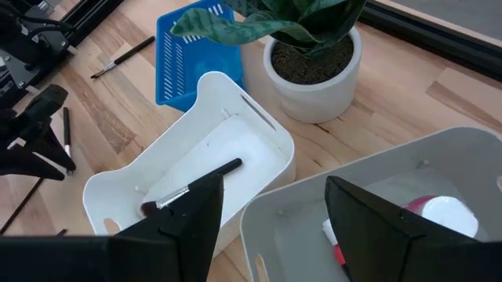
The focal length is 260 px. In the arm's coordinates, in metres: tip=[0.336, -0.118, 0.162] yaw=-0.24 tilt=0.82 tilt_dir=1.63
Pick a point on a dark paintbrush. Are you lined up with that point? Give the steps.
Dark paintbrush: at (147, 206)
Where the gripper would land, going straight down: (312, 226)
Error right in the image ~ -0.191 m
Error up in the image ~ 0.026 m
Image right, in the arm's axes = (cos(yaw), sin(yaw)) = (cos(-0.24), sin(-0.24)) = (0.971, -0.238)
Image up, in the arm's axes = (-sin(yaw), cos(yaw)) = (0.238, 0.971)
Move = error right * image right + error up * image up = -0.191 * (0.971, -0.238) + 0.026 * (0.238, 0.971) = (-0.179, 0.071) m
Target = tip + move = (0.336, -0.118) + (-0.179, 0.071) = (0.157, -0.047) m
Length of the move = sqrt((-0.179)**2 + 0.071**2) = 0.193 m
Lined up (within 0.02 m)? 0.193 >= 0.02, so no
